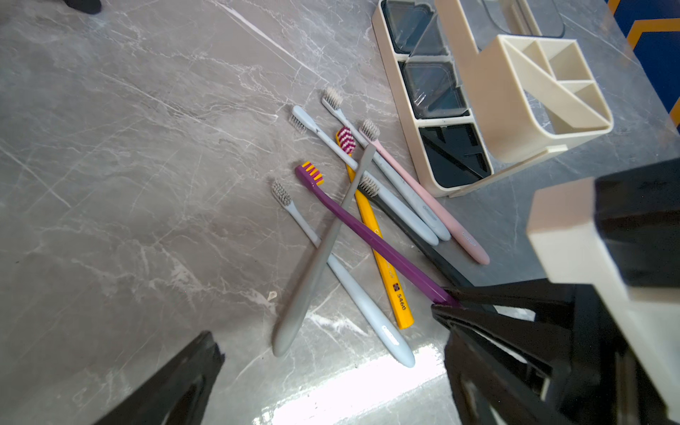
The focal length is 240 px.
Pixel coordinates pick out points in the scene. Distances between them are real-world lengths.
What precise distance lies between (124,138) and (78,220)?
0.066 metres

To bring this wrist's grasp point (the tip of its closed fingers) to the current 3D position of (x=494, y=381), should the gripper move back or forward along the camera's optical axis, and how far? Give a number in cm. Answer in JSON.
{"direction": "back", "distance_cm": 2.7}

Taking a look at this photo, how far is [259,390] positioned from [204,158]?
176 millimetres

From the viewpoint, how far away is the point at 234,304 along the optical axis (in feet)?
0.600

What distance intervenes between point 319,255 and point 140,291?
13.2 cm

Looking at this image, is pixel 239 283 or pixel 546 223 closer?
pixel 546 223

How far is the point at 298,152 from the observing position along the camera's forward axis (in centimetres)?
22.6

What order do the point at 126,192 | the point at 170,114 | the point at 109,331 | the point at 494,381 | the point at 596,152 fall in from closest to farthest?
the point at 494,381
the point at 109,331
the point at 126,192
the point at 170,114
the point at 596,152

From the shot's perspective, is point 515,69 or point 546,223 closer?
point 546,223

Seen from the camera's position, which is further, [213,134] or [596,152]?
[596,152]

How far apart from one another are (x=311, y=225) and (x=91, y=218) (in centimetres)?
16.2

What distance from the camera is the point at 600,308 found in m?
0.125

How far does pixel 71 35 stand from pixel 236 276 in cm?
23.6

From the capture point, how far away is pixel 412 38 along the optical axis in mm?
274

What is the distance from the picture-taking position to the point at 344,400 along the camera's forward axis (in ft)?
0.610

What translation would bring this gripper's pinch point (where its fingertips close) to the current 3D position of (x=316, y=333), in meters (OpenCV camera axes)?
(-0.014, 0.044, 0.097)

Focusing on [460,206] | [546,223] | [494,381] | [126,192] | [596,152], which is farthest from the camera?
[596,152]

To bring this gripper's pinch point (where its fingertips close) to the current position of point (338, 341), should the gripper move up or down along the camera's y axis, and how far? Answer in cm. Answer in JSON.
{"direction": "down", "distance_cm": 5.2}

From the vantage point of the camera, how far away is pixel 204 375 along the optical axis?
0.086 meters

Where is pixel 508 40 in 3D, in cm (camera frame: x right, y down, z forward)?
(11.7, -10.4, 15.9)

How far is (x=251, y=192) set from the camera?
0.206m

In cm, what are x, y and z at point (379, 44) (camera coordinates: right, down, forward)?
(5.5, -18.1, 28.1)

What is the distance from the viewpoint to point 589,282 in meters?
0.089

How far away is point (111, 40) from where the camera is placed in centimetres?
20.8

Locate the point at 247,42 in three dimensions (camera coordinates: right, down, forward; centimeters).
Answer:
(-8.7, -15.6, 24.1)

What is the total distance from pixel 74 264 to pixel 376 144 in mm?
256

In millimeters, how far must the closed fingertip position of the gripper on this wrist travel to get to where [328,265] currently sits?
113
